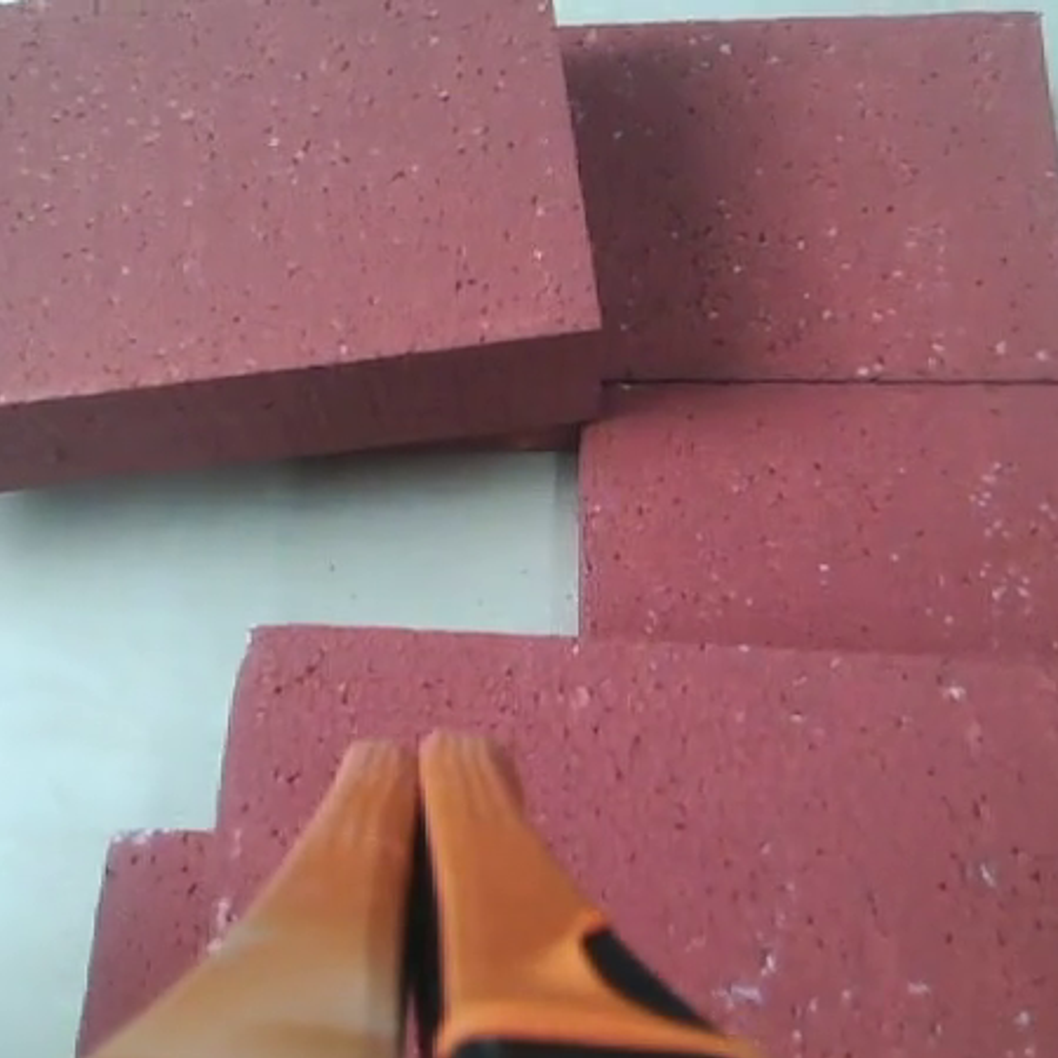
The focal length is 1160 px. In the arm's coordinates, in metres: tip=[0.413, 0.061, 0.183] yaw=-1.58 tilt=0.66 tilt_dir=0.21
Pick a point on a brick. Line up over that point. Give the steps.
Brick: pixel (34, 245)
Where the gripper would land: (503, 839)
Gap right in the picture ≈ -0.112 m
Gap up in the picture ≈ 0.135 m
Picture right, in the arm's axes = (cos(yaw), sin(yaw)) = (cos(-1.58), sin(-1.58)) = (-0.009, -1.000)
Picture up, in the arm's axes = (-sin(yaw), cos(yaw)) = (1.000, -0.009)
Move = gap right * picture right + gap up * picture up = -0.112 * (-0.009, -1.000) + 0.135 * (1.000, -0.009) = (0.136, 0.111) m
New position = tip + move = (0.413, 0.061) + (0.136, 0.111) = (0.549, 0.172) m
Distance to move = sqrt(0.136^2 + 0.111^2) = 0.176 m
Already lined up (within 0.02 m)? 0.176 >= 0.02, so no
